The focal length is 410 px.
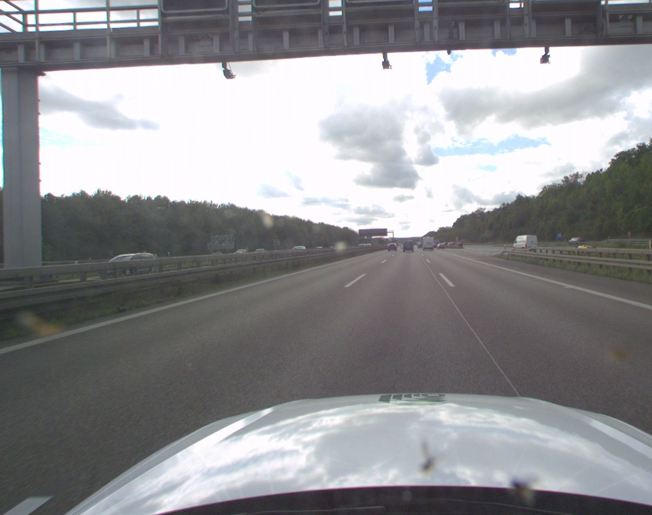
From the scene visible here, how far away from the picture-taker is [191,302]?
1215cm

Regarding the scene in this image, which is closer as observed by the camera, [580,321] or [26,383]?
[26,383]

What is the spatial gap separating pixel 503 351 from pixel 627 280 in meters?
11.9

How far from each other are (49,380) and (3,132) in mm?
7146

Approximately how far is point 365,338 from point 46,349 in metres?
4.87

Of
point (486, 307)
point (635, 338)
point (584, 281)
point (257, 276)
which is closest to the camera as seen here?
point (635, 338)

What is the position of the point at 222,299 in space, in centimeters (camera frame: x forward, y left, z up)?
(1247, 278, -116)

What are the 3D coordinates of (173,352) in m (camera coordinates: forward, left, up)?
(6.54, 2.10, -1.34)

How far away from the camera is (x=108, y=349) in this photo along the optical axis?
6.91 metres

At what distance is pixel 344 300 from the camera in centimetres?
1121

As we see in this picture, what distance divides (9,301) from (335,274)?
541 inches

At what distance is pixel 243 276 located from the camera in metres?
19.8

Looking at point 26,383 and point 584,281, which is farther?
point 584,281

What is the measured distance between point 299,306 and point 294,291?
3461 millimetres

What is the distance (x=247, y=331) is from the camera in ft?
25.6

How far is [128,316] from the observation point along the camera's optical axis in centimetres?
1016

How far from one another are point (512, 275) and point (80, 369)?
15.9 metres

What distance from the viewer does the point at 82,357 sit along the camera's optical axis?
21.4ft

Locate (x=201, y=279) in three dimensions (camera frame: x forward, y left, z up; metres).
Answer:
(16.11, 4.30, -0.76)

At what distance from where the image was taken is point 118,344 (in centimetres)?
722

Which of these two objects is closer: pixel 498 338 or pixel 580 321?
pixel 498 338

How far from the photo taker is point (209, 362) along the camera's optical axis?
5773mm

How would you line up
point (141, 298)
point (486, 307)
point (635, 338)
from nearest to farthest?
1. point (635, 338)
2. point (486, 307)
3. point (141, 298)
